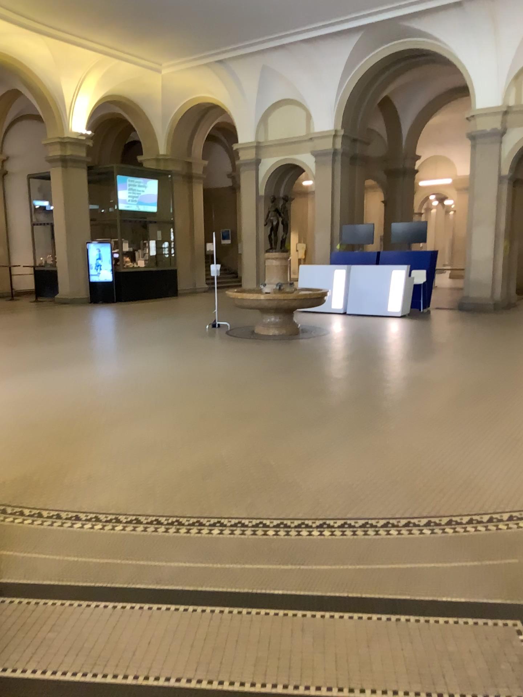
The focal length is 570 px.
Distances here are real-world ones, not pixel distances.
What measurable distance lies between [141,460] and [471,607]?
101 inches

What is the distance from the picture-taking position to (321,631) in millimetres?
2355

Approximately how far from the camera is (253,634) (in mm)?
2348

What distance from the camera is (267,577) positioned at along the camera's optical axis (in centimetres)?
276

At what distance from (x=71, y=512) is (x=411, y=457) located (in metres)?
2.42

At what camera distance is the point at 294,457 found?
432cm

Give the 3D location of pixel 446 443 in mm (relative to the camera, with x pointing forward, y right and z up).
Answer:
(4531, 1473, -814)

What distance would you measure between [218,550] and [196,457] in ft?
4.51

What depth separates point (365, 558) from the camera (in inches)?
116

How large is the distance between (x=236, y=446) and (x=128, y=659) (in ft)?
7.88

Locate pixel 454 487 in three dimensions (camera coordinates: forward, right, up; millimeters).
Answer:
(3738, 1269, -956)

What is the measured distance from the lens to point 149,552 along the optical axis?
3.01 metres

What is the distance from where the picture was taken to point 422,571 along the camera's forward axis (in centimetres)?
281

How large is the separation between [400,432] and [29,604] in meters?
3.18

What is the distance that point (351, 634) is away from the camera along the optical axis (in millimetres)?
2336

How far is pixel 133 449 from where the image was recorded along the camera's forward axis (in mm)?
4527

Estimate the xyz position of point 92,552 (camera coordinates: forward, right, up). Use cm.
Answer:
(301, -88, -111)
